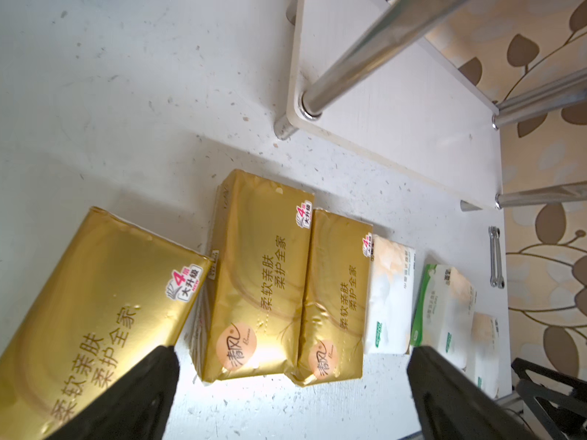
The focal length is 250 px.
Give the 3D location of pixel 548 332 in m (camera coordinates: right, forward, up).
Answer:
(0.624, 0.599, -0.258)

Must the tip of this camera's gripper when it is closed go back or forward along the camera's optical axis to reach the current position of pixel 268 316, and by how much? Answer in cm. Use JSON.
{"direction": "forward", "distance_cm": 10.3}

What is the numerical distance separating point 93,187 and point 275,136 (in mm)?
191

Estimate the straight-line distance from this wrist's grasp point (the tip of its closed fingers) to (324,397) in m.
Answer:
0.269

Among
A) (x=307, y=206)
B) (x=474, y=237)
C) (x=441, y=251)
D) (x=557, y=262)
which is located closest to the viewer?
(x=307, y=206)

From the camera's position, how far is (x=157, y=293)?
16.3 centimetres

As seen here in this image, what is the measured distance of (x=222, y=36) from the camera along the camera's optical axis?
0.281 meters

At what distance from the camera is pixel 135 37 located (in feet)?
0.770

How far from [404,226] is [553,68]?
1.985 feet

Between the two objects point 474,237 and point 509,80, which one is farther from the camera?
point 509,80

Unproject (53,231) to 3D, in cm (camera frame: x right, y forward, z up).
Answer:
(-18.8, 19.3, -0.8)

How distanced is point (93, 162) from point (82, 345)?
143 mm

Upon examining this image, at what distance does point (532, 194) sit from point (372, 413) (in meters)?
0.453

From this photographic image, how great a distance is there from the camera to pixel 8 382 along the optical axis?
126 mm

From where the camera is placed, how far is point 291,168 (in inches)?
12.38

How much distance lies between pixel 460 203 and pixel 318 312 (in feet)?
1.552

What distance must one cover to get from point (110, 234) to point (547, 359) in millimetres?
905

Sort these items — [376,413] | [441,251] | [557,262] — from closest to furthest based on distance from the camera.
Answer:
1. [376,413]
2. [441,251]
3. [557,262]

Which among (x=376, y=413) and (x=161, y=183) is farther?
(x=376, y=413)

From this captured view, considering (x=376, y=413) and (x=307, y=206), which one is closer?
(x=307, y=206)

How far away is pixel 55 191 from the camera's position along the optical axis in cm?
19.5

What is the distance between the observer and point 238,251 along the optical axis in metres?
0.195

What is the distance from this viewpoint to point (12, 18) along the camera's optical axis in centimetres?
19.2

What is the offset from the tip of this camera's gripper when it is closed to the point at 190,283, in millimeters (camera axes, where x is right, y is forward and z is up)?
(-74, 80, 8)

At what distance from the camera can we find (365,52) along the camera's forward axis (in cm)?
18.1

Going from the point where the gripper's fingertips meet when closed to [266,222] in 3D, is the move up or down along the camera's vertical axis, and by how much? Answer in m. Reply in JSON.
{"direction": "up", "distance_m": 0.048}

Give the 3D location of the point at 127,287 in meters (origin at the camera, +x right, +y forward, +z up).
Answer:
(-0.104, 0.154, -0.040)
